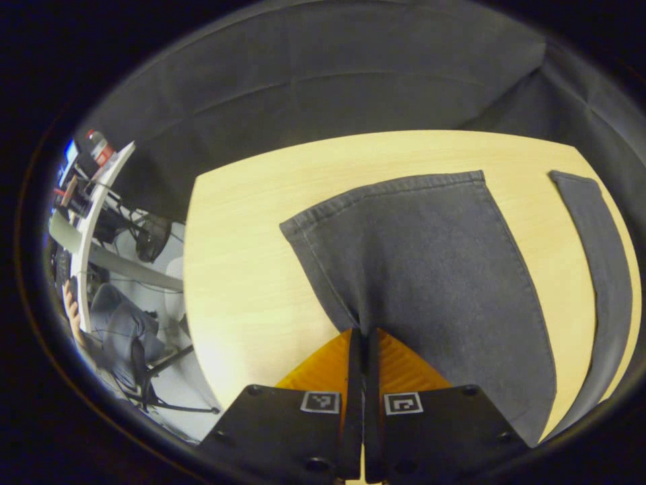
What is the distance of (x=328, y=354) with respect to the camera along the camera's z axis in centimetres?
10.7

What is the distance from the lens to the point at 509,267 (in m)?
0.165

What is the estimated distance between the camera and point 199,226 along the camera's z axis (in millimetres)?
267

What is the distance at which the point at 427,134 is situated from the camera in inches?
10.29

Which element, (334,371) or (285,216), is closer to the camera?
(334,371)

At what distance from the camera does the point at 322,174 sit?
258mm

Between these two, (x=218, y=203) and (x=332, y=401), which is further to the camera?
(x=218, y=203)

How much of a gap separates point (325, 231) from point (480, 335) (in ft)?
0.643

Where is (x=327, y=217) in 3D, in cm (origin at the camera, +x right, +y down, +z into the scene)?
(0.4, -3.0, 22.4)

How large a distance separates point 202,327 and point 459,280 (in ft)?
0.956

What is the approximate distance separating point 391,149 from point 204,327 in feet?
1.152

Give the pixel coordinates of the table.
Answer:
(238, 269)

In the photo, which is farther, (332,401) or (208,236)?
(208,236)

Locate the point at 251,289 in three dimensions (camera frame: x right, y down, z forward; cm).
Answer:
(-7.9, 5.6, 22.0)

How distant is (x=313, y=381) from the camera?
79 millimetres

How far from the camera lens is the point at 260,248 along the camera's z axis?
235mm

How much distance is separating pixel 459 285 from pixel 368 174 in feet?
0.581

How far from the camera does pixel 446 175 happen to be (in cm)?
22.2
